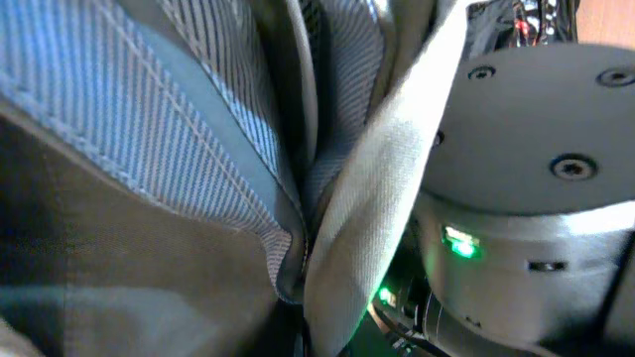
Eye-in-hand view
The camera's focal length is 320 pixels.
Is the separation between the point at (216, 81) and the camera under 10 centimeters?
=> yes
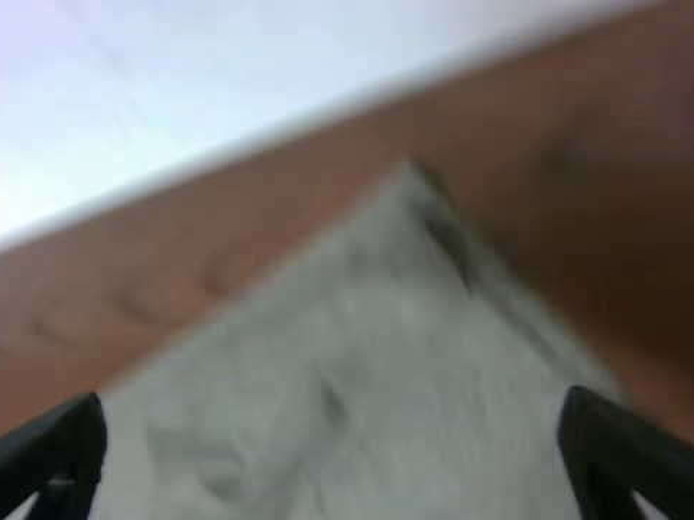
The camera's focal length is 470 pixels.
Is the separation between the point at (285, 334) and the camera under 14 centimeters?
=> no
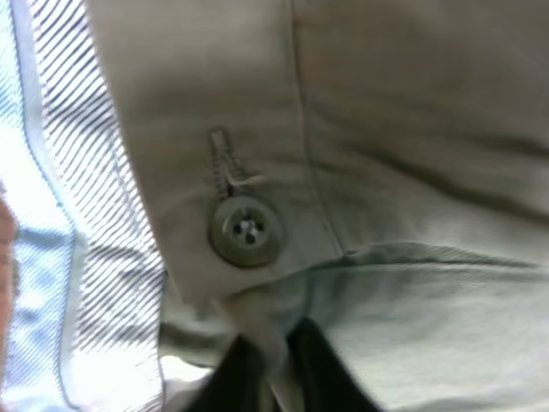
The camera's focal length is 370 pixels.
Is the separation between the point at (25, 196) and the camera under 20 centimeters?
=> yes
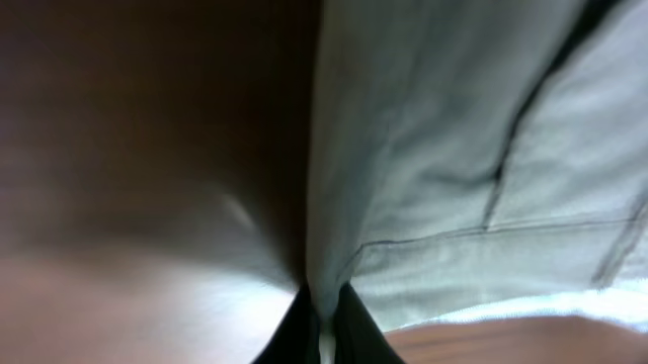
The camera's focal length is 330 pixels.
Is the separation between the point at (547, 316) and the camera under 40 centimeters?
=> yes
